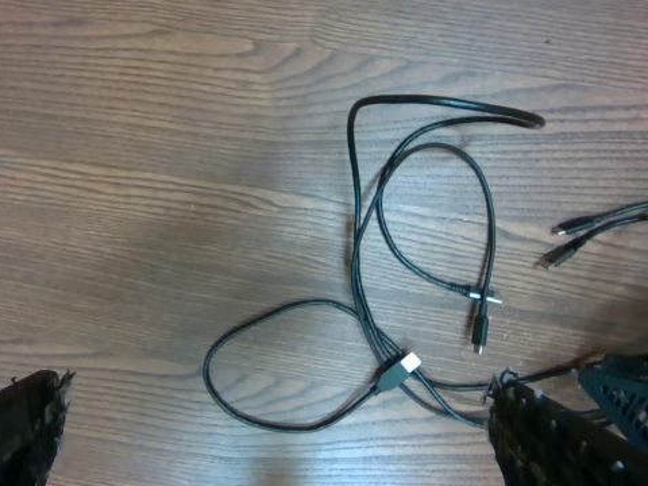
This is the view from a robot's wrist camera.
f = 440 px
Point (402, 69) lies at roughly 37.4 cm from the camera.
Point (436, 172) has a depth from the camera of 38.0 cm.
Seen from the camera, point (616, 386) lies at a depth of 31.9 cm.
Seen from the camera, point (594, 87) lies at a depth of 38.3 cm.
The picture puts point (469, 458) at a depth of 39.8 cm.
